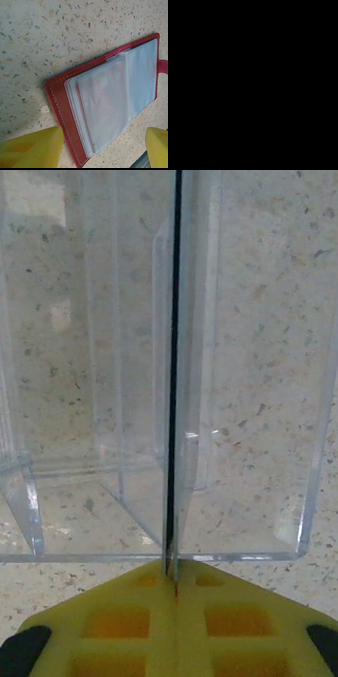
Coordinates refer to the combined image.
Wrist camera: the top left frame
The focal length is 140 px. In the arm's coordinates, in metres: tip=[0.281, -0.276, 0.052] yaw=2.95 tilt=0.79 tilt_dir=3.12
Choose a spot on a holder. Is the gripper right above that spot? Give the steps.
Holder: pixel (105, 94)
Where the gripper would land: (77, 115)
Gap right in the image ≈ 0.031 m
Gap up in the image ≈ 0.010 m
Image right, in the arm's axes = (cos(yaw), sin(yaw)) = (cos(2.95), sin(2.95)) = (-0.982, 0.190)
Image up, in the arm's axes = (-sin(yaw), cos(yaw)) = (-0.190, -0.982)
Move = gap right × image right + gap up × image up = 0.031 × (-0.982, 0.190) + 0.010 × (-0.190, -0.982) = (-0.032, -0.004) m
New position = tip + move = (0.281, -0.276) + (-0.032, -0.004) = (0.249, -0.280) m
Length of the move = √((-0.032)² + (-0.004)²) = 0.032 m
Lined up (within 0.02 m)? 0.032 ≥ 0.02, so no
